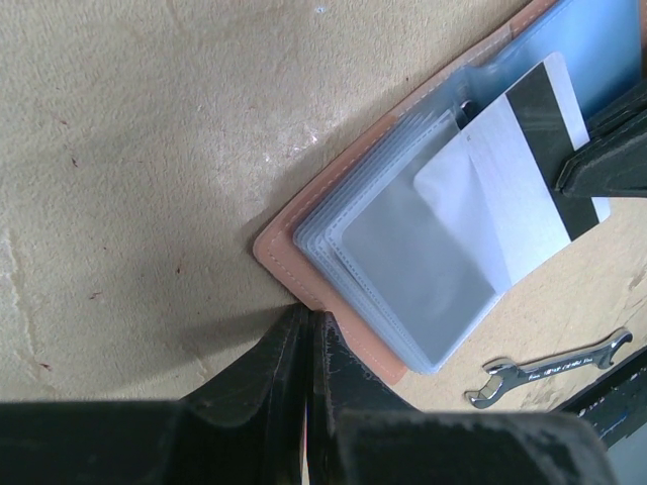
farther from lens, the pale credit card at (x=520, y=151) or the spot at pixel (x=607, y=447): spot at pixel (x=607, y=447)
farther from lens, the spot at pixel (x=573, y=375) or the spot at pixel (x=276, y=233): spot at pixel (x=573, y=375)
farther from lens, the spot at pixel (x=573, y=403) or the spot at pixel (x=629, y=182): spot at pixel (x=573, y=403)
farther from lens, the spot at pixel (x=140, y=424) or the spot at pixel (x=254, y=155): spot at pixel (x=254, y=155)
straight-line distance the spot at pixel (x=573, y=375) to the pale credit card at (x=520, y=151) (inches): 9.7
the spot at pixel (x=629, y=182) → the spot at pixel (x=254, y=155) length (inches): 4.9
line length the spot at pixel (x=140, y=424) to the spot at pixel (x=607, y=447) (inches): 21.5
